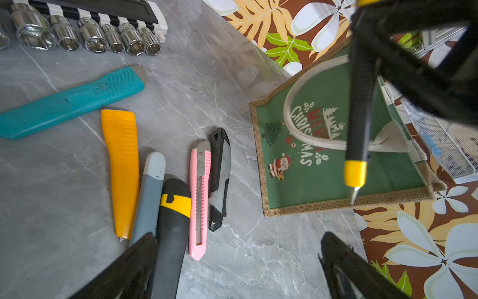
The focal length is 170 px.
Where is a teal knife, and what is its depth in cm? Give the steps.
Pixel: (57, 106)
Endpoints: (67, 90), (77, 116)
Span in pixels = sqrt((77 - 67)**2 + (116 - 90)**2) = 28 px
Actual span ~ 2.8 cm
Depth = focal length * actual span / span in pixels = 170 * 2.8 / 28 = 17.0 cm
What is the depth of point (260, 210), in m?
0.329
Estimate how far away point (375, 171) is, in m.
0.201
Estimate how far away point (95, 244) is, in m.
0.166
